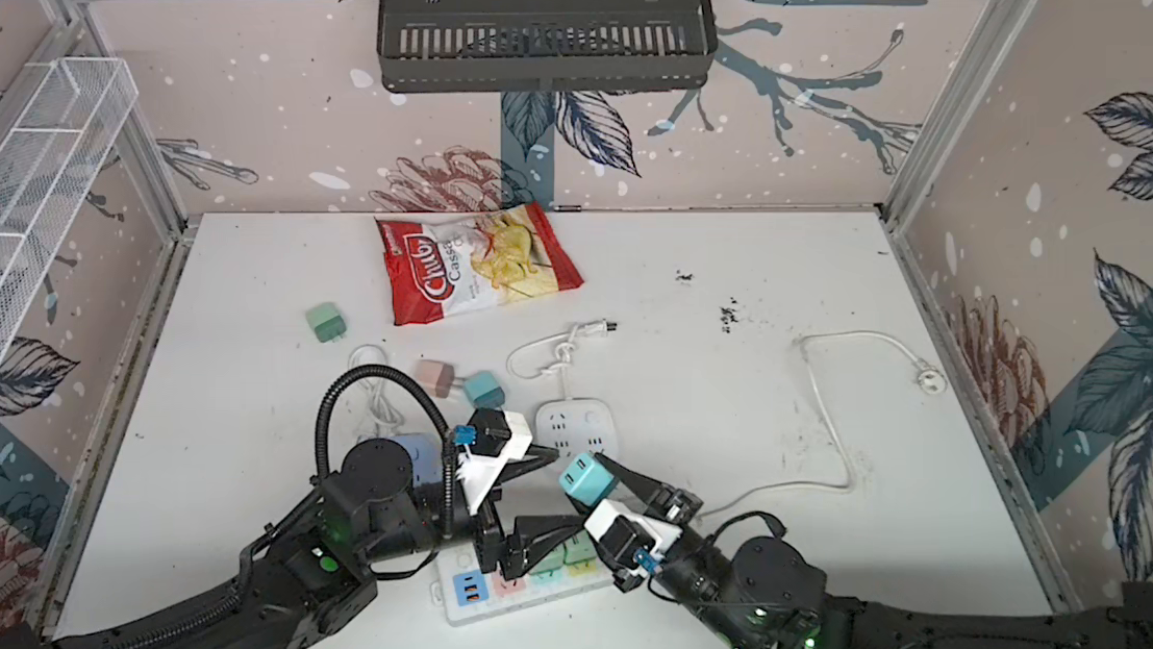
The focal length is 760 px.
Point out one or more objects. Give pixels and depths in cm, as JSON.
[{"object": "red chips bag", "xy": [435, 267], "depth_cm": 109.9}, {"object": "white socket cable with plug", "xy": [533, 357], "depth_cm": 105.4}, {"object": "white power strip cable", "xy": [930, 380], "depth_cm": 100.5}]
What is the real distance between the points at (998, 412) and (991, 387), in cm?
3.5
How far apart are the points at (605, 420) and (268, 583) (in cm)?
49.3
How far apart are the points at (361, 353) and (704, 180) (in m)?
0.611
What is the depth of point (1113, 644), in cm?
46.9
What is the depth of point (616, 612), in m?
0.842
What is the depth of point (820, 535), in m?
0.913
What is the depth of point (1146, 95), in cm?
75.8
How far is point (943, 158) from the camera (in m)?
1.152
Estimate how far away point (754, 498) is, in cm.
92.1
